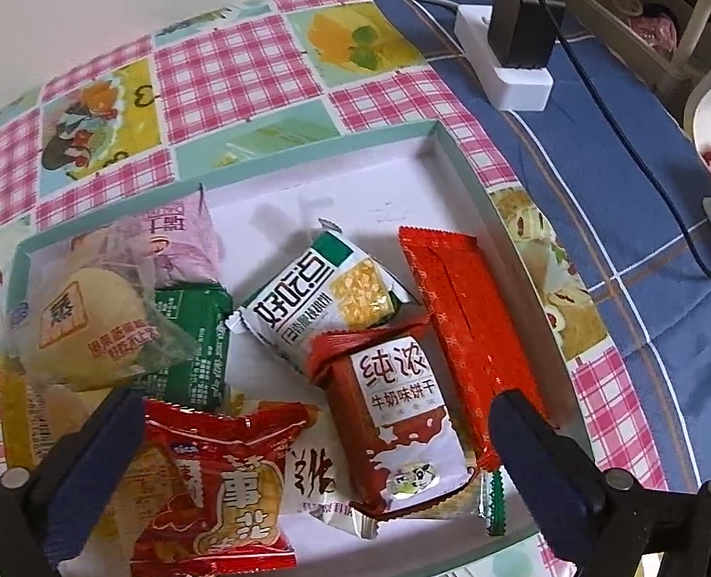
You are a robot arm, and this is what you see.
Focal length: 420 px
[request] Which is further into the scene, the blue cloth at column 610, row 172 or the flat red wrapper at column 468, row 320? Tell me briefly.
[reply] The blue cloth is more distant.
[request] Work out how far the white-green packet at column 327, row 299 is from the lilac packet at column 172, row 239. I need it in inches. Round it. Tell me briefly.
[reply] About 3 in.
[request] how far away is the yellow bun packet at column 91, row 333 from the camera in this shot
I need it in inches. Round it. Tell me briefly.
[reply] Around 6 in.
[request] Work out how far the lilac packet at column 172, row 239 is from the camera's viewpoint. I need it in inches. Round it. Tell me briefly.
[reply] Looks like 8 in.
